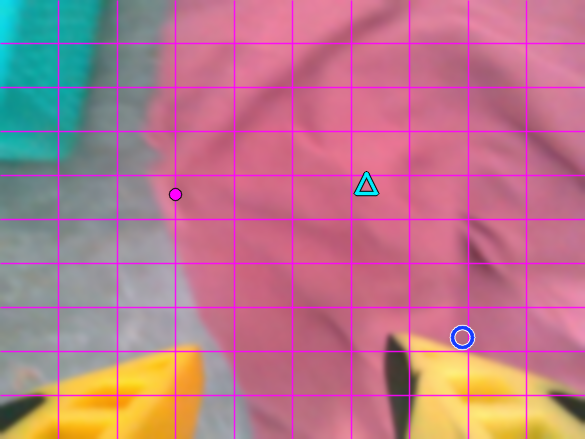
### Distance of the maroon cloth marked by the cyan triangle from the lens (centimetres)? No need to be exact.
25 centimetres

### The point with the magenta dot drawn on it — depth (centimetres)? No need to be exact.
25 centimetres

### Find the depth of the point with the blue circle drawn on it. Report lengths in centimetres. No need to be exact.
22 centimetres

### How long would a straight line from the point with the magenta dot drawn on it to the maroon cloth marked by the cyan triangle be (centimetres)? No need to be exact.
13 centimetres

